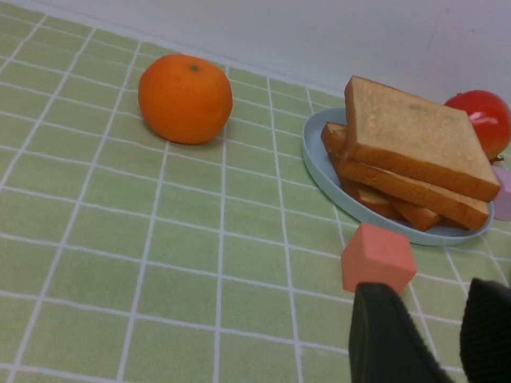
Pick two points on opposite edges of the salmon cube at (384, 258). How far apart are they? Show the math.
True size ~ 4.8 cm
Edges: (340, 257), (413, 259)
Size in pixels = sqrt((413 - 340)**2 + (259 - 257)**2) = 73 px
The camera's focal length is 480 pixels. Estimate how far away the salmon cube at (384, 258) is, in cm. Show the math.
Depth = focal length * true size / size in pixels = 480 * 4.8 / 73 = 31.6 cm
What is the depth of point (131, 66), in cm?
47.0
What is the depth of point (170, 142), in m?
0.390
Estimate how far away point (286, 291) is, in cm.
29.8
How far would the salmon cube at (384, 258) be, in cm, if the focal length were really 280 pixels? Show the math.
Depth = focal length * true size / size in pixels = 280 * 4.8 / 73 = 18.4 cm
